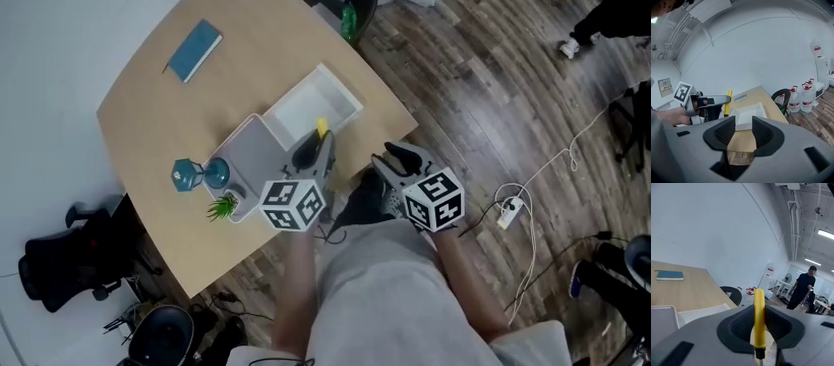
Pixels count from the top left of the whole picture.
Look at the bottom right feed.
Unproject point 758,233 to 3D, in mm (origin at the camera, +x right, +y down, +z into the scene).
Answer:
(310, -894, 1234)

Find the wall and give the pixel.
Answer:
[706,217]

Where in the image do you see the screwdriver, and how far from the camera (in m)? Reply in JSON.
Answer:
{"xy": [758, 317], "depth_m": 0.092}

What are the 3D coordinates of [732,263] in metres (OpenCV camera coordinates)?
(-0.175, -0.186, 1.145)

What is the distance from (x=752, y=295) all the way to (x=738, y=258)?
772 mm

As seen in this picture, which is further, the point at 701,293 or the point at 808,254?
the point at 808,254

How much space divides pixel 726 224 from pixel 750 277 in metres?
1.261

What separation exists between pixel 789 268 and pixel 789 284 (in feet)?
6.760

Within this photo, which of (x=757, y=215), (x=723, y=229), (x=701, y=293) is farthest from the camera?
(x=757, y=215)

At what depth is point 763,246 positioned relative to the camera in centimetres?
155.1

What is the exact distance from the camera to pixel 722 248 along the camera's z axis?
910 mm

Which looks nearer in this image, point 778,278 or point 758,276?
point 758,276

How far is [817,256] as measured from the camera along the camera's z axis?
8.984ft

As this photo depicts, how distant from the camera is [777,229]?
1658 mm

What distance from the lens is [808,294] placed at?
3.663ft

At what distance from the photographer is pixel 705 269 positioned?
86.6cm

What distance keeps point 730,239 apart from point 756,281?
1427 millimetres

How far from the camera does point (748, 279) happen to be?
163.7 cm

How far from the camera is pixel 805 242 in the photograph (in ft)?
8.768
